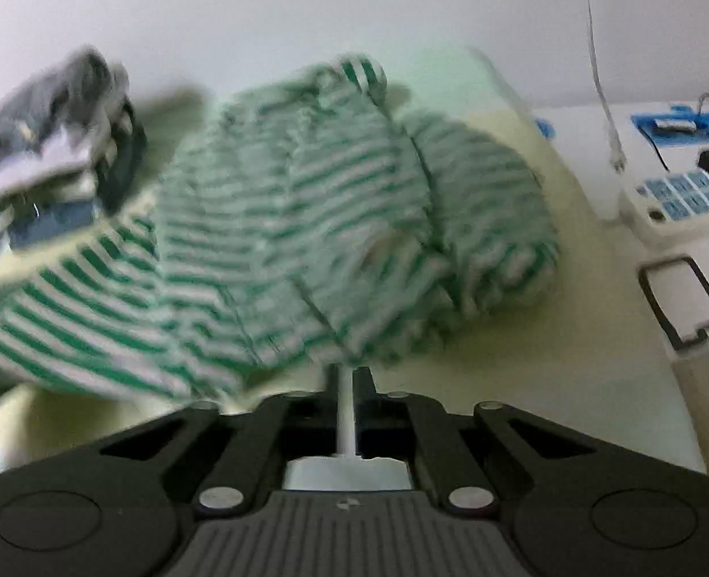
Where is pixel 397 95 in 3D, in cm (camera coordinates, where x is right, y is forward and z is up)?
(5.1, 45.0, 22.1)

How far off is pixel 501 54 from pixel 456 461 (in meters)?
0.627

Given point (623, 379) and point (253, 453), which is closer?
point (253, 453)

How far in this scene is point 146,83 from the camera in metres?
0.535

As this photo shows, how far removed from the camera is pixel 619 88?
54.9 cm

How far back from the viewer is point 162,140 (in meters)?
0.530

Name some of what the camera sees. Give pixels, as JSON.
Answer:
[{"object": "striped garment", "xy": [293, 219]}]

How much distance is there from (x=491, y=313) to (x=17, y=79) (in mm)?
770

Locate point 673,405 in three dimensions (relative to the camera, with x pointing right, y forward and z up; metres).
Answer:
(0.188, 0.190, -0.071)

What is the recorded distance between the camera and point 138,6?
43.6 cm

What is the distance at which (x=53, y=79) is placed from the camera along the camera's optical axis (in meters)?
0.348

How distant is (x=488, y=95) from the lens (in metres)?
0.416

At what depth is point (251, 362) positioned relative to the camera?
8.68 inches

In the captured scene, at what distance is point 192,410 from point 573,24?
2.234ft

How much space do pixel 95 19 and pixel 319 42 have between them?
341mm

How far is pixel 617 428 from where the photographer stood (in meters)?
0.194

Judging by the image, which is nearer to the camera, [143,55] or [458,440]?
[458,440]

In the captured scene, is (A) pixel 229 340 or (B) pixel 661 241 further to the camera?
(B) pixel 661 241
